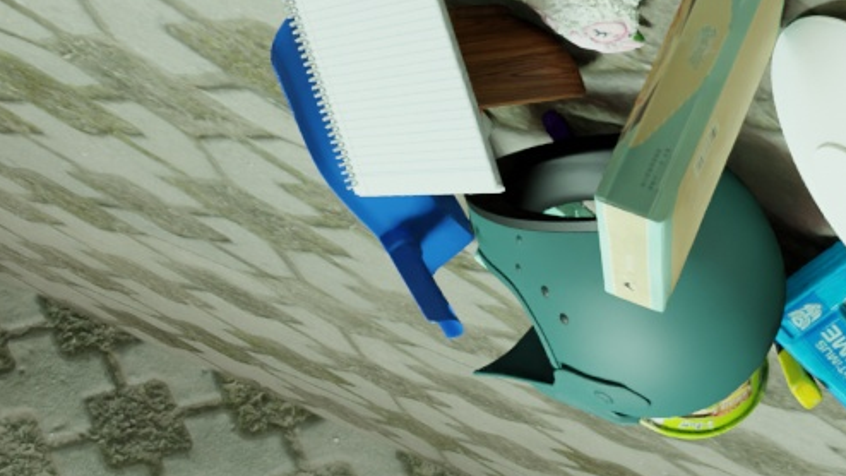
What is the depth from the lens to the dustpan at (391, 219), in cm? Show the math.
Edges: (274, 70), (460, 322)
Real span across the view ≈ 25.1 cm
Apparent span = √((460 − 274)² + (322 − 70)²) = 313 px
Focal length ≈ 1570 px
Depth = focal length × real span / apparent span = 1570 × 25.1 / 313 = 125.9 cm
